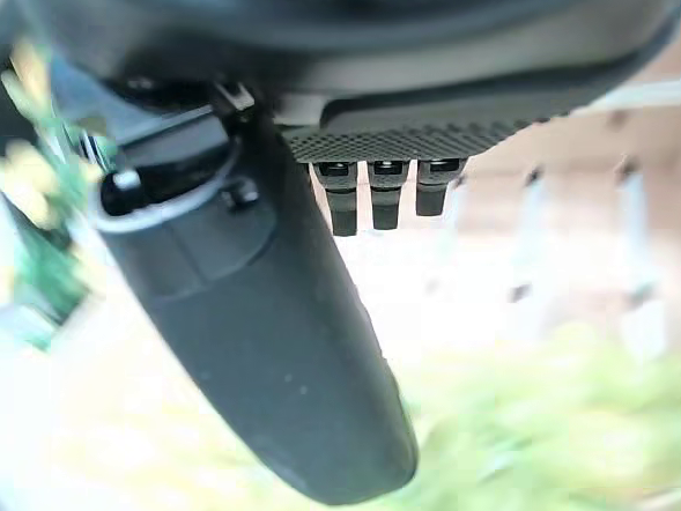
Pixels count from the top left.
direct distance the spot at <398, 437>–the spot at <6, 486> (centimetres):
32.4
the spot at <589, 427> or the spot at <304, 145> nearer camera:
spot at <304, 145>
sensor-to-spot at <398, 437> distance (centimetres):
9.3
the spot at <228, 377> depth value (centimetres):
6.6
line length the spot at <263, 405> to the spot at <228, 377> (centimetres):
1.0
